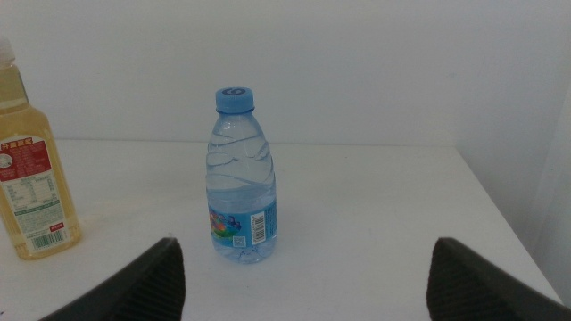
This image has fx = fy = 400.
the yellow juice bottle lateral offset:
238 millimeters to the left
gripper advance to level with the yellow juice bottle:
237 millimeters
